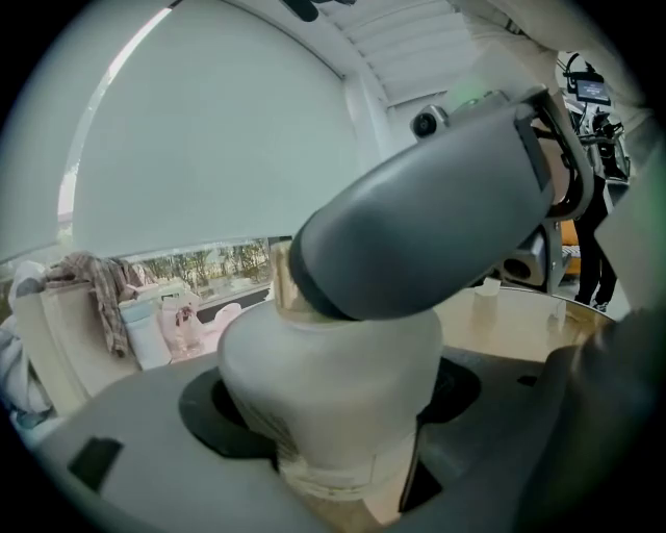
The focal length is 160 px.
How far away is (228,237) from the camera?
20.41 inches

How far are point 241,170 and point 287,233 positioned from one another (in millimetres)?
354

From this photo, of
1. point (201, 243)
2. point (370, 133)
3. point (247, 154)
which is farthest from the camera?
point (370, 133)

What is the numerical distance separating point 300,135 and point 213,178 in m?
0.637

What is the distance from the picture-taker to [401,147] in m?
1.859

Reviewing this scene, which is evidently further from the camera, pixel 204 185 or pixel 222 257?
pixel 222 257

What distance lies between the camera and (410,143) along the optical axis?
182.2 cm

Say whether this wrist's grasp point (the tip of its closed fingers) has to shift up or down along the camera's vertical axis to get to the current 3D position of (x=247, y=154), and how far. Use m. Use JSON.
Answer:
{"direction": "up", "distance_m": 0.542}

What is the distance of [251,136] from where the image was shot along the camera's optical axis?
0.567 metres

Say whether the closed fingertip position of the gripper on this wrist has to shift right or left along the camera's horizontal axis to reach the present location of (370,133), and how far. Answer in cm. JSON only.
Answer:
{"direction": "right", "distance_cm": 35.2}

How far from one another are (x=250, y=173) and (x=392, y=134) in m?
2.322

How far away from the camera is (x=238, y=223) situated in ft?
1.812

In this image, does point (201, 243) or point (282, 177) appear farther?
point (282, 177)

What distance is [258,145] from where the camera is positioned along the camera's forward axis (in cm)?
60.0

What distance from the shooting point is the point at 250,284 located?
0.746 metres

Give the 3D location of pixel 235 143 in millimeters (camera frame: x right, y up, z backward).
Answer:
(-434, 525, -513)

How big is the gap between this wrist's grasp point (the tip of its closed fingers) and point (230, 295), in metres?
0.728

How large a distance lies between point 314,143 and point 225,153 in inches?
25.61

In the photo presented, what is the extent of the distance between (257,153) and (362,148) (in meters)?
1.199

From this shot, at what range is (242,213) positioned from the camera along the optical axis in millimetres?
566

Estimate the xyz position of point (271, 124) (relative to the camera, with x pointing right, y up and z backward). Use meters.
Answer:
(-0.348, 0.752, -0.644)

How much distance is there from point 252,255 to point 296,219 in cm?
30.5

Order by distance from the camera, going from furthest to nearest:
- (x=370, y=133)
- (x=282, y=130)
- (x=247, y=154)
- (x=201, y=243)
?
(x=370, y=133), (x=282, y=130), (x=247, y=154), (x=201, y=243)

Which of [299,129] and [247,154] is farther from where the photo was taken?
[299,129]

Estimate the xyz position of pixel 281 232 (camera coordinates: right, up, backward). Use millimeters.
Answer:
(-256, 148, -712)

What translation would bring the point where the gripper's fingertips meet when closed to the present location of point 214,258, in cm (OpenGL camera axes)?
(-59.2, 7.9, -54.0)

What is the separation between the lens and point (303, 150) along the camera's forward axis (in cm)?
83.2
